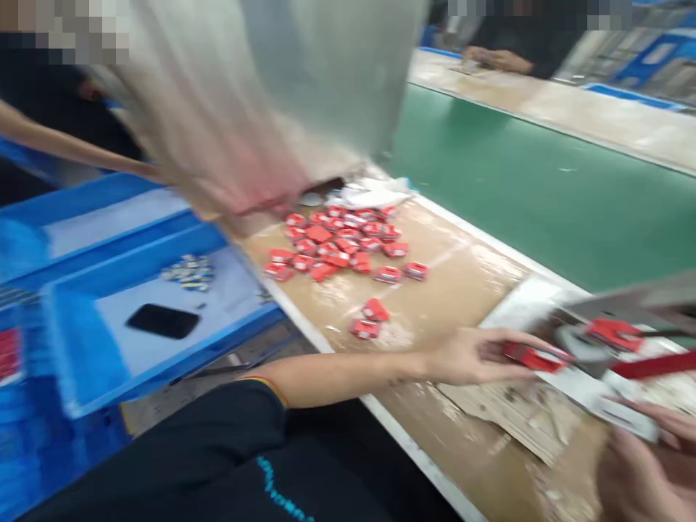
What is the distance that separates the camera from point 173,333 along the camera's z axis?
0.579 meters

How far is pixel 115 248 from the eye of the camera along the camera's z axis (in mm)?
614

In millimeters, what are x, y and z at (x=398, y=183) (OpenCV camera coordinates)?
(117, -235, 521)

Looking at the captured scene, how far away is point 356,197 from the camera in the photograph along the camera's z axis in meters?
0.472

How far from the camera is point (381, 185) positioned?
0.516 m

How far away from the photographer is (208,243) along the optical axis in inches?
27.12

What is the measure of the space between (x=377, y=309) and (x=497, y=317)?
191 millimetres

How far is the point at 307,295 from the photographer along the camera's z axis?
0.408 meters

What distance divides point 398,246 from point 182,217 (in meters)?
0.624

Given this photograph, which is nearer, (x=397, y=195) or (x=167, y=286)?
(x=397, y=195)

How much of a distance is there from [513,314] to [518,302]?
3.0cm

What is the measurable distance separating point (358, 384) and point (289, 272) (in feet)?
0.823

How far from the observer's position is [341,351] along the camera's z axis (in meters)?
0.347

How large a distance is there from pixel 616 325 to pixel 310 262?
424 millimetres

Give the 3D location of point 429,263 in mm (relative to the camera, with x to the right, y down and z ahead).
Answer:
(156, 7, 430)

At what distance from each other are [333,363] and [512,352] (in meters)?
0.206

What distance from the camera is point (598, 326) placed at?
0.272m

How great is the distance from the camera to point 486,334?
9.76 inches

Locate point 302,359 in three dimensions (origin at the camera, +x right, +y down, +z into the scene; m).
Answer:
(-0.057, 0.167, 0.288)
